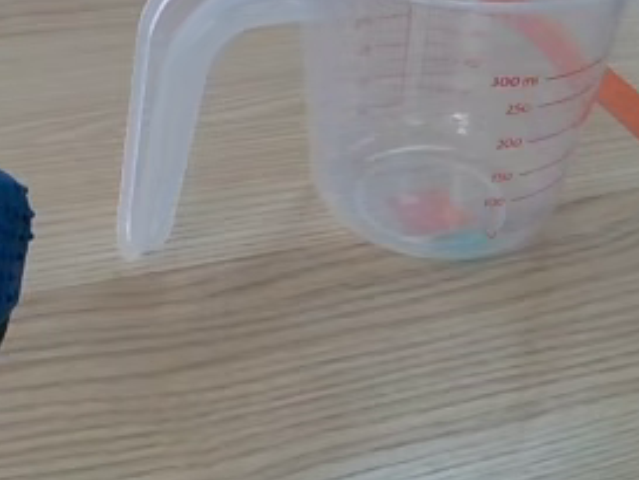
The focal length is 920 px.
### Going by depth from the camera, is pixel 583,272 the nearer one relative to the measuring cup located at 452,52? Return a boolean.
false

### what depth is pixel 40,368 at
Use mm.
233 mm or so.

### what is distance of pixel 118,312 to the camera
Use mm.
About 251 mm.

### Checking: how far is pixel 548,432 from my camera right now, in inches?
8.9 in, roughly.

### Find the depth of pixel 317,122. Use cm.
About 26.1 cm.

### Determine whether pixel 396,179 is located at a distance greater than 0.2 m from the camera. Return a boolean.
true

